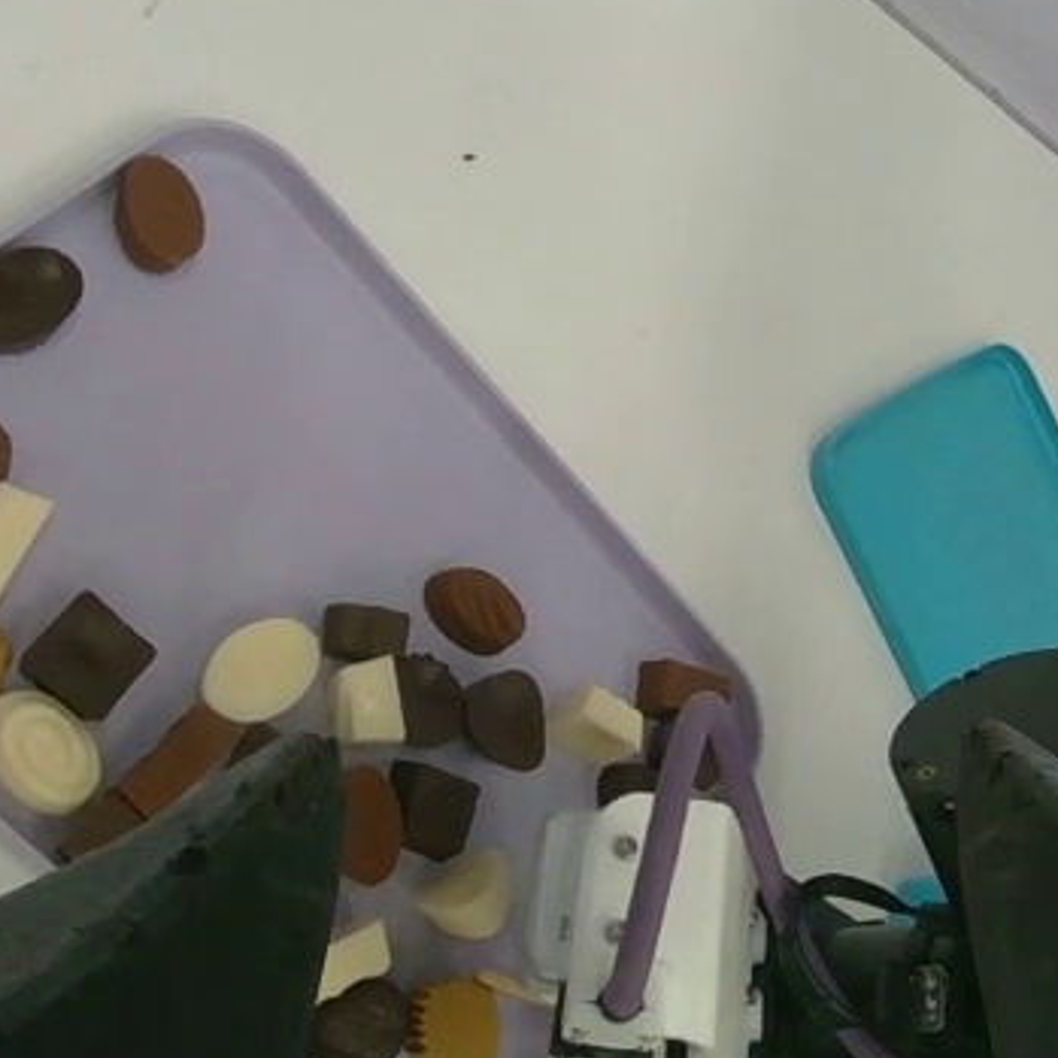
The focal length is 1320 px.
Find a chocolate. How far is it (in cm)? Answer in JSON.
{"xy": [83, 662], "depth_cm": 35.3}
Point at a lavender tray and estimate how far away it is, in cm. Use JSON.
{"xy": [280, 453], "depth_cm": 42.2}
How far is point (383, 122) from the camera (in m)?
0.480
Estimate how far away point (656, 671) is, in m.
0.486
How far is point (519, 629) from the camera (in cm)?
44.8
